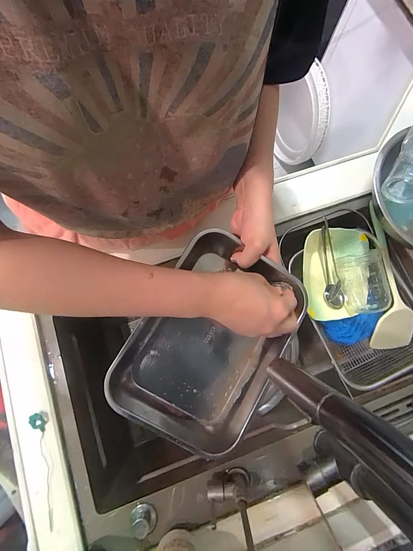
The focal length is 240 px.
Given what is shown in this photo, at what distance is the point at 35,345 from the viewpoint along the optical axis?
17.81 inches

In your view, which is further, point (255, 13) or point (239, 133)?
point (239, 133)

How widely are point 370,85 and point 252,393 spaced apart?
1166 millimetres

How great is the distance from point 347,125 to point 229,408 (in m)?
1.191

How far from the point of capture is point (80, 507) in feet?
1.345

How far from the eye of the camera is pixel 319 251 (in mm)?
515

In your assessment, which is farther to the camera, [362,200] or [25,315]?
[362,200]

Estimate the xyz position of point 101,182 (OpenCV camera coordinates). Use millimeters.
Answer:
(-94, -83, 218)

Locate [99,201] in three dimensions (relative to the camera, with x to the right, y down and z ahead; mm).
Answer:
(-107, -74, 242)

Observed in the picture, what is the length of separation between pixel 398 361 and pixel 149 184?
0.603m

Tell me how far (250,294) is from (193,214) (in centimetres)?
15.1

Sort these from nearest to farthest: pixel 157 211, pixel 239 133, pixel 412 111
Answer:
pixel 239 133 → pixel 157 211 → pixel 412 111

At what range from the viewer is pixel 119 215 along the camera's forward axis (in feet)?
0.913

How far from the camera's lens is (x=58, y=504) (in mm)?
400

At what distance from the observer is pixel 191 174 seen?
0.289 metres

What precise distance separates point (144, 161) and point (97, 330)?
1.671ft

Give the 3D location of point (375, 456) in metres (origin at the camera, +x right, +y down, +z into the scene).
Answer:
(0.096, 0.102, 0.138)

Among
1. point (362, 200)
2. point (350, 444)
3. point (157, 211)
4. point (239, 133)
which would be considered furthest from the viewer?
point (362, 200)

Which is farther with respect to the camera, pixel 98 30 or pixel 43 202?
pixel 43 202

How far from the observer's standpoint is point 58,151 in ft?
0.576

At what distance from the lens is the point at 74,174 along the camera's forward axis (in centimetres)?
19.9

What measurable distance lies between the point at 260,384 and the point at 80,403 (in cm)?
35.7

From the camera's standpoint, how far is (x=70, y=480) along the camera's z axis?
0.414 m
